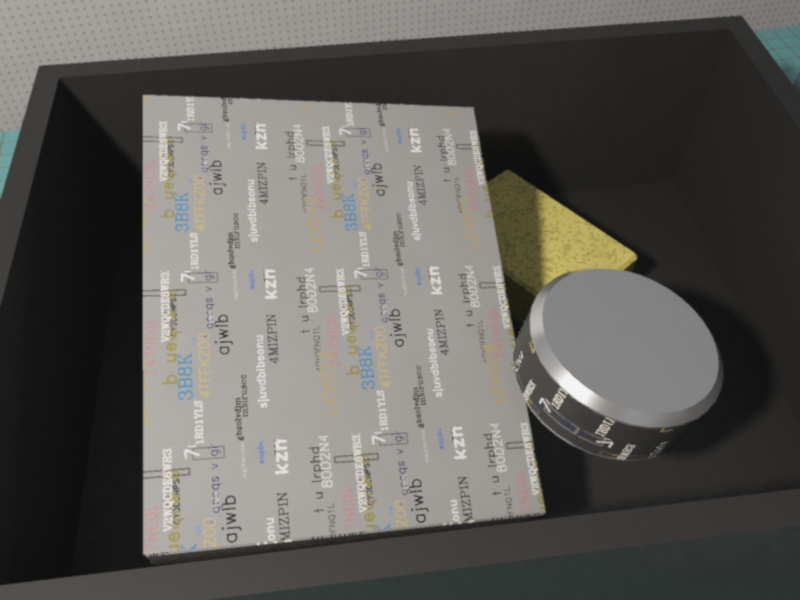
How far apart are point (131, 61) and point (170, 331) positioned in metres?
0.185

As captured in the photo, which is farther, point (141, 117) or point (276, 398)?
point (141, 117)

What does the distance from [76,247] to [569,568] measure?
0.303 meters

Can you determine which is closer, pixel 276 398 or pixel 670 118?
pixel 276 398

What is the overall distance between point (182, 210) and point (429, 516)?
16.9cm

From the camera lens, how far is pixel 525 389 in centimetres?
33.2

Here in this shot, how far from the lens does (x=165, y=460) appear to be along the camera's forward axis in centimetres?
30.1

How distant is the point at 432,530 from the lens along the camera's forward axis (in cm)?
33.9

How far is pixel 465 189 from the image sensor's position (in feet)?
1.245

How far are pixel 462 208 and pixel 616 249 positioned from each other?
0.382ft

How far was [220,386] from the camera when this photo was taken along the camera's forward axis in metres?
0.317

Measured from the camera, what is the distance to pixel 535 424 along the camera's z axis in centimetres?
41.5

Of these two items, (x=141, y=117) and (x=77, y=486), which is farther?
(x=141, y=117)

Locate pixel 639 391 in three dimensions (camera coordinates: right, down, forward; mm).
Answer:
(95, 36, 308)

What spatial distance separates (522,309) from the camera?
1.444 ft

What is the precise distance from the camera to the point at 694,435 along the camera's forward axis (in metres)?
0.410

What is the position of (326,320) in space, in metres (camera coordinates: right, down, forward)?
(-0.032, 0.009, 0.338)
